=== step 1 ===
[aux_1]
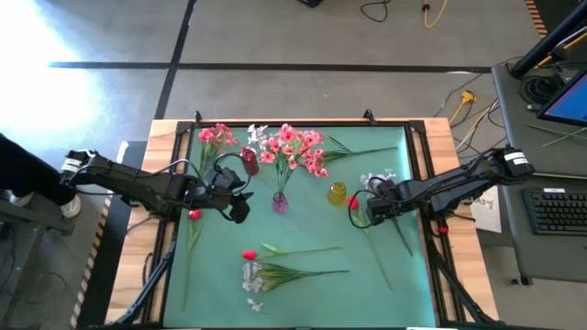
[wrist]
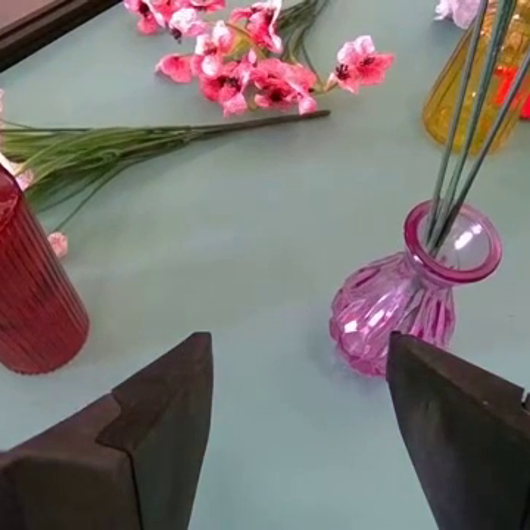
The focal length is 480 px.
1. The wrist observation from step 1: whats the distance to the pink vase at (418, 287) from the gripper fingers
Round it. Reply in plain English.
The pink vase at (418, 287) is 0.10 meters away.
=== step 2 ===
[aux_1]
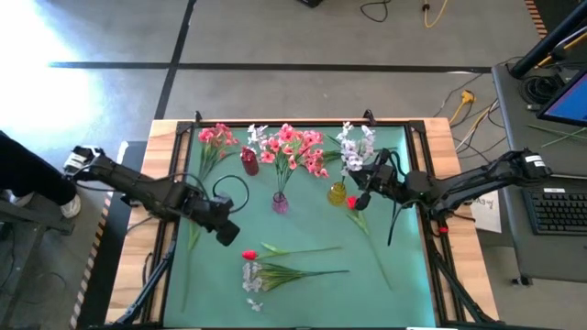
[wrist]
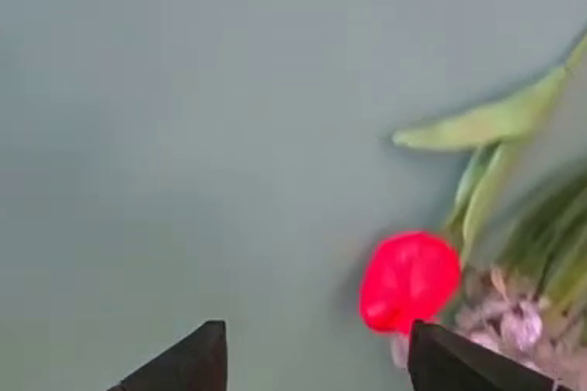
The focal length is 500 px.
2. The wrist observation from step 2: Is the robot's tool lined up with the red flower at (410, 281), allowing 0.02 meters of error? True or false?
false
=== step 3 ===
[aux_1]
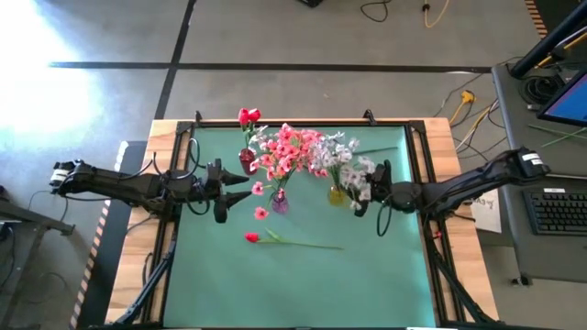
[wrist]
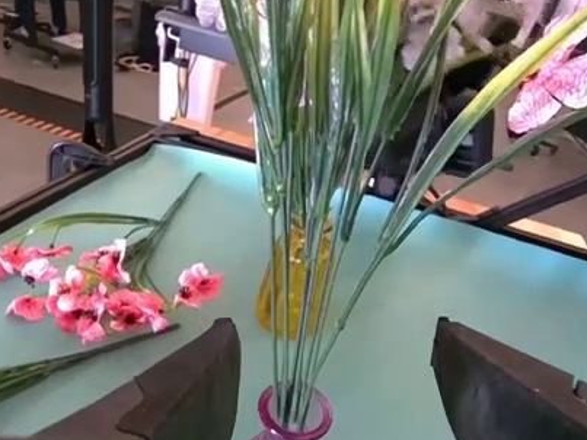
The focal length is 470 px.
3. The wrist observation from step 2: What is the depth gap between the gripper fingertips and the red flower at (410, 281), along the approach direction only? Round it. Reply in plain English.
0.08 meters ahead.
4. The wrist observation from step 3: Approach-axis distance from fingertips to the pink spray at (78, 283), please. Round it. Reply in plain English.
About 0.24 meters, forward only.
